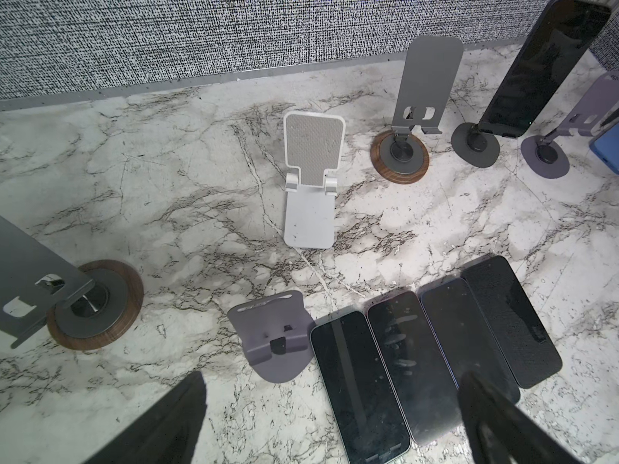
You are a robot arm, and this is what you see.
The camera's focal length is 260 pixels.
How far must I push the gripper forward so the fingertips line up with the dark phone @ (x=571, y=21), in m? Answer in JSON. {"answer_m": 0.290}
How far must I push the gripper forward so the fingertips line up with the black phone @ (x=375, y=437), in m? Answer in JSON. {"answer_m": 0.096}
How far must I push the gripper forward so the fingertips line up with the purple phone stand @ (x=272, y=323), in m? Answer in JSON. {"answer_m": 0.115}
